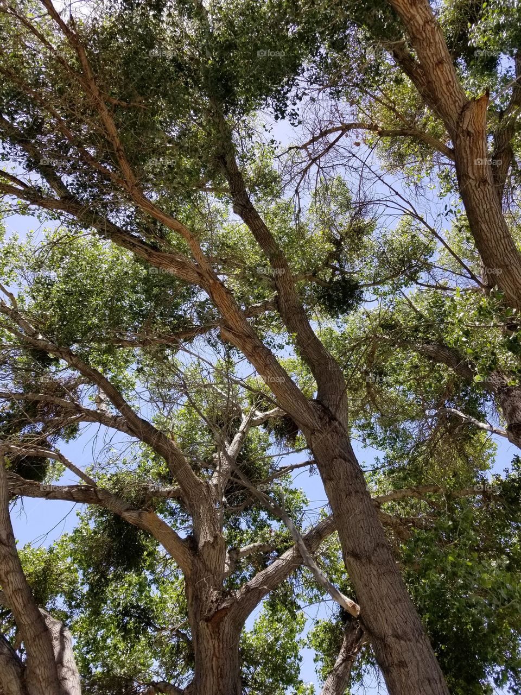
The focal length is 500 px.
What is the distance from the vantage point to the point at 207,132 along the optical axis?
718 cm

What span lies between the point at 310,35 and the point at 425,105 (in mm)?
2059

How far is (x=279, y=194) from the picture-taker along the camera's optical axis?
9.12 meters

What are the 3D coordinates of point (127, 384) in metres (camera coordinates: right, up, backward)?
(-2.35, -0.66, -8.93)

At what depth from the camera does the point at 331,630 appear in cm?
910

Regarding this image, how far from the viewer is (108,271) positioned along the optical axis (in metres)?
9.08

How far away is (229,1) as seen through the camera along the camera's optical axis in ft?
24.8

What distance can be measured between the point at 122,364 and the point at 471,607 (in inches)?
260

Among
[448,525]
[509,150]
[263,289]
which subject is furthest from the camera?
[263,289]

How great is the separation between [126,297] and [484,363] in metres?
5.93

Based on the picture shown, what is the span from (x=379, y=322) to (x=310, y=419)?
2.24 m

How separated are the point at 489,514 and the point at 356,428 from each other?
3.04 m

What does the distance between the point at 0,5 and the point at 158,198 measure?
272 cm

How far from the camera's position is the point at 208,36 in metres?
6.92

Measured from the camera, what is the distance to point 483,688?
5430mm

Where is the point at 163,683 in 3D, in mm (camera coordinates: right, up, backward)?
(-1327, -4579, -6863)

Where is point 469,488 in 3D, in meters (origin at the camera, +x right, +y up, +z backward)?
(3.13, -2.11, -7.55)

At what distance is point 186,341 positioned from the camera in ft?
25.7

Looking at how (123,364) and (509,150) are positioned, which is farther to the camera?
(123,364)

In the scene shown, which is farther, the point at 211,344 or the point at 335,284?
the point at 335,284

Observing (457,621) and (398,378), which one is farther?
(398,378)

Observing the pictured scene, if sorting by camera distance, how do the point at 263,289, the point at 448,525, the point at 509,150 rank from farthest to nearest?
the point at 263,289
the point at 509,150
the point at 448,525

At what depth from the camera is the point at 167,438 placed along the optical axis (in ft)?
24.2
